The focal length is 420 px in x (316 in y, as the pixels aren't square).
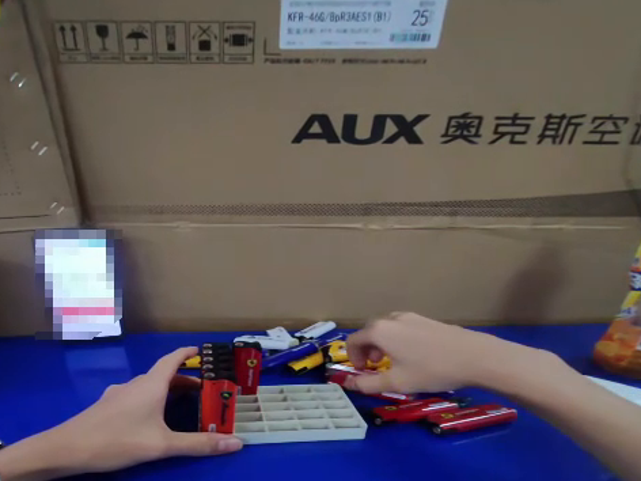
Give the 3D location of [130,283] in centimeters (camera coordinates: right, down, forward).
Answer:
(-23.0, 6.4, 47.7)

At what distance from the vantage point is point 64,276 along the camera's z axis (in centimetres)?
46.4

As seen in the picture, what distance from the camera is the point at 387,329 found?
31.4 cm

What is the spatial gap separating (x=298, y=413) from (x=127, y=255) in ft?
1.036

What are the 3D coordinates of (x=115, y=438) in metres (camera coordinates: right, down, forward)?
(-0.118, 0.150, 0.201)

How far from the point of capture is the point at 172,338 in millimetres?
491

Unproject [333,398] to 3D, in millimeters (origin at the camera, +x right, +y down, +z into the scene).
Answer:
(13, 171, 329)

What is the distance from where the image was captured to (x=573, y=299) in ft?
2.011

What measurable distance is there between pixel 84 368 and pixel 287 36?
488 millimetres

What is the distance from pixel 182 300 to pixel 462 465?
14.59 inches

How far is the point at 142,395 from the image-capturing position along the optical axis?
244 millimetres

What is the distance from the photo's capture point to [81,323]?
44.3 cm

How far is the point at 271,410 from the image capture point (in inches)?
11.70

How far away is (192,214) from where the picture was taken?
476mm

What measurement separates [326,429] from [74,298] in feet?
1.217

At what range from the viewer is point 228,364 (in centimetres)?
26.8
